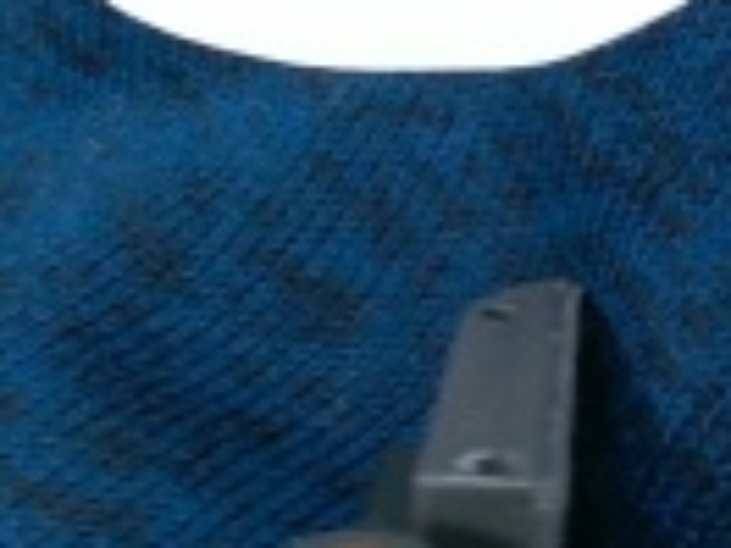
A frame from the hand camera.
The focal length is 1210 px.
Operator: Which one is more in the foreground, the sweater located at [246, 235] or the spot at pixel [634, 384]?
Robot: The spot at pixel [634, 384] is nearer.
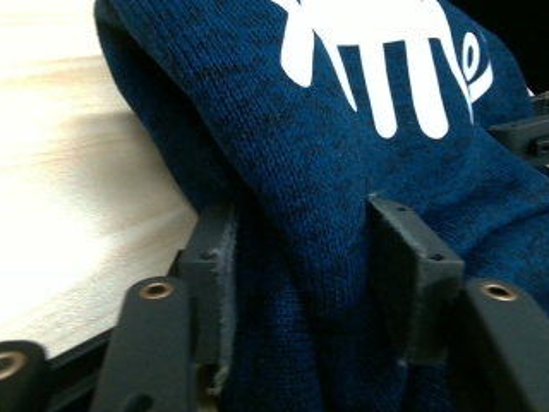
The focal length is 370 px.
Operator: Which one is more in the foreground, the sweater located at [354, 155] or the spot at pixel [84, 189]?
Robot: The sweater located at [354, 155] is nearer.
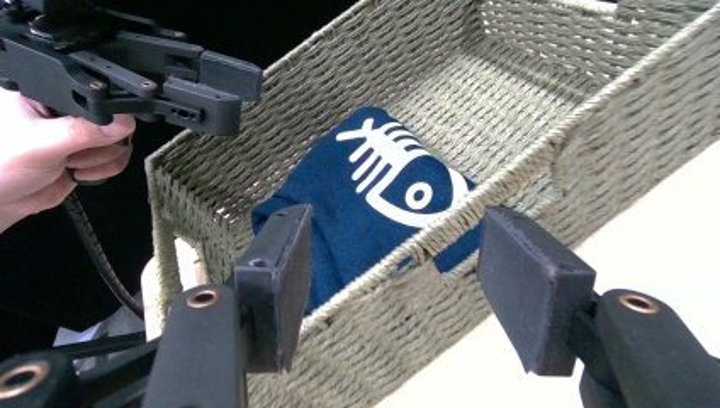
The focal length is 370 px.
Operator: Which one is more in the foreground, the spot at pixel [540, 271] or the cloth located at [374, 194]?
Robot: The spot at pixel [540, 271] is nearer.
